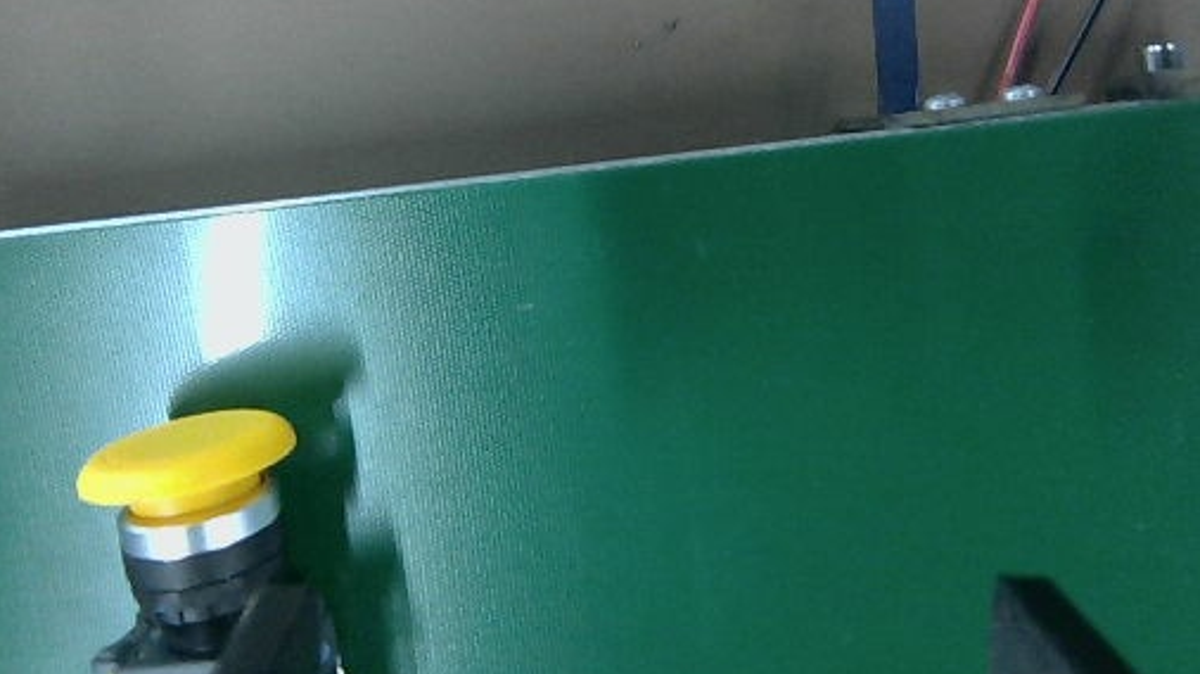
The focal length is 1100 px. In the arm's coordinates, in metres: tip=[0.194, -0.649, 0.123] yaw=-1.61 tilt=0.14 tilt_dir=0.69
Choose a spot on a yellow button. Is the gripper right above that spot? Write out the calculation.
Yellow button: pixel (195, 551)
Where the gripper would land: (656, 499)
Error right in the picture ≈ -0.087 m
Error up in the picture ≈ -0.005 m
Picture right, in the arm's axes = (cos(yaw), sin(yaw)) = (cos(-1.61), sin(-1.61)) = (-0.039, -0.999)
Picture up, in the arm's axes = (-sin(yaw), cos(yaw)) = (0.999, -0.039)
Move = error right · picture right + error up · picture up = -0.087 · (-0.039, -0.999) + (-0.005) · (0.999, -0.039) = (-0.002, 0.087) m
New position = tip + move = (0.194, -0.649) + (-0.002, 0.087) = (0.192, -0.562) m
Distance to move = √((-0.002)² + 0.087²) = 0.087 m
Lined up (within 0.02 m)? 0.087 ≥ 0.02, so no
